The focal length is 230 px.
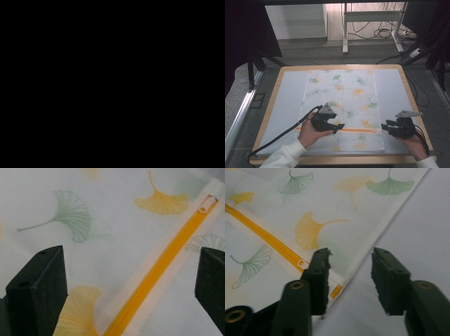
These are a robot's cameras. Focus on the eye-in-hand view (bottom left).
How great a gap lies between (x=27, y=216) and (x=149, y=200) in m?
0.113

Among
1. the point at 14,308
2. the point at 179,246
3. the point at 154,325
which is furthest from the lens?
the point at 179,246

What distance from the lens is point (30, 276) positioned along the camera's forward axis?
76 millimetres

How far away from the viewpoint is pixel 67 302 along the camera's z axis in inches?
6.42

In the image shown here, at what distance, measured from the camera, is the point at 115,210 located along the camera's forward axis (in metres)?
0.212

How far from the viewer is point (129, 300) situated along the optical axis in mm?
169

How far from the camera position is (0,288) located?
0.162 metres

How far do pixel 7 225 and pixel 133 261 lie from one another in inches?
4.20

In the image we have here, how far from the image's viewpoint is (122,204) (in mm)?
218

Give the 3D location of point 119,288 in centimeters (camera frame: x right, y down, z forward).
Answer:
(0.6, 2.8, 17.4)

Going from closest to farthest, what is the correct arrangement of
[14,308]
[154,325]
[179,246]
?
[14,308]
[154,325]
[179,246]

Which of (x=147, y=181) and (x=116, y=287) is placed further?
(x=147, y=181)

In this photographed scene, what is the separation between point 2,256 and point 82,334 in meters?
0.085

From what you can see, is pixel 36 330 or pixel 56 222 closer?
pixel 36 330

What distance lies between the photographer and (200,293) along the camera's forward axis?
10.3 centimetres

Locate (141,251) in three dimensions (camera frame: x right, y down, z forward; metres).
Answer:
(0.024, 0.000, 0.193)

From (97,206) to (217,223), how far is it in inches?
4.51

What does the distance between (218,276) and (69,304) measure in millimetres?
105

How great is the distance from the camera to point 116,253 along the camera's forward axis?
189 millimetres

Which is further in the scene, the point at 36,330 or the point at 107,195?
the point at 107,195

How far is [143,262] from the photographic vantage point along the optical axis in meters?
0.188

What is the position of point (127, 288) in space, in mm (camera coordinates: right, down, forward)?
(11, 28, 174)

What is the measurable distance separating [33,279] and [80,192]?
0.523ft
